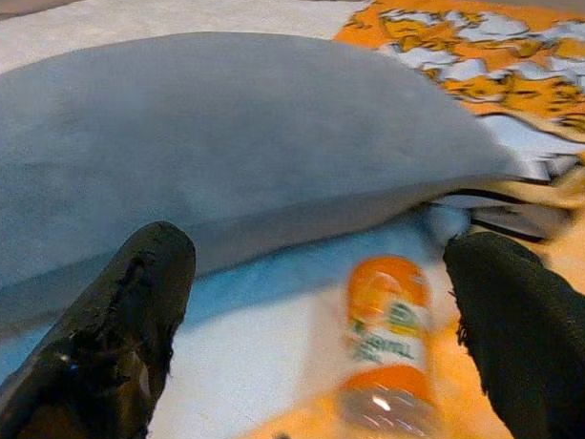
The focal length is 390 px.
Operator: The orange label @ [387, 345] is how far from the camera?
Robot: roughly 23.2cm
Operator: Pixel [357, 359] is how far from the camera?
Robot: roughly 23.7cm
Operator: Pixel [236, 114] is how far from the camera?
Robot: roughly 24.8cm
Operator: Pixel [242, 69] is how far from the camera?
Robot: roughly 27.3cm
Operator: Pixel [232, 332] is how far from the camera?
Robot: roughly 27.2cm
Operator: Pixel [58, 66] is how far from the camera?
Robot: roughly 26.5cm
